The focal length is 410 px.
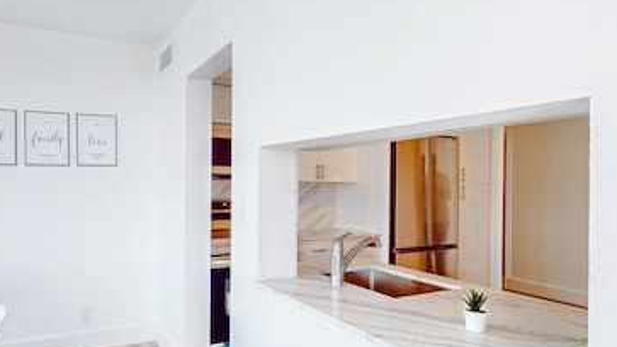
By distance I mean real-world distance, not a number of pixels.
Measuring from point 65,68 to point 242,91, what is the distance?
1856 mm

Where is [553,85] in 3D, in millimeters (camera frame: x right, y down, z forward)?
(430, -157, 859)

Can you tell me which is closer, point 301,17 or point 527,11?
point 527,11

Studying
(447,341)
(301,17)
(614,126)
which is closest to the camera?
(614,126)

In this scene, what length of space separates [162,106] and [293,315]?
2.30 meters

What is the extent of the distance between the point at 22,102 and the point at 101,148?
645 mm

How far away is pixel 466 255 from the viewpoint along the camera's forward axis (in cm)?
417

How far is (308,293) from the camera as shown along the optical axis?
1.65 m

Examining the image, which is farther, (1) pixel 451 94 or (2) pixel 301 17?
(2) pixel 301 17

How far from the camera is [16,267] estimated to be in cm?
271

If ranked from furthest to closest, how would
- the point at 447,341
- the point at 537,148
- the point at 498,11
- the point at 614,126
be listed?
1. the point at 537,148
2. the point at 447,341
3. the point at 498,11
4. the point at 614,126

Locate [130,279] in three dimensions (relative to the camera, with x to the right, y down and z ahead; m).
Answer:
(-1.50, 0.89, 3.20)

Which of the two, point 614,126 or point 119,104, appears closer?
point 614,126

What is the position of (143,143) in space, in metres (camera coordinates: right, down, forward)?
(-1.40, -0.25, 3.29)

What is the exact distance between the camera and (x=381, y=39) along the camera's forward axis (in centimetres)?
125

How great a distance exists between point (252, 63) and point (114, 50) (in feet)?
6.09

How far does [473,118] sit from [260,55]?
1081 mm

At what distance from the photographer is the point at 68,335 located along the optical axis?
2.89 m

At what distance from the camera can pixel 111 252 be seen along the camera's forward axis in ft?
10.2

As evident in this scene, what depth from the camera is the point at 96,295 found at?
3.04 meters

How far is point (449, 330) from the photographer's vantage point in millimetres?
1298

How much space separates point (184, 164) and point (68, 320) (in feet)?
5.17

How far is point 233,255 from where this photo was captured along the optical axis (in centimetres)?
208
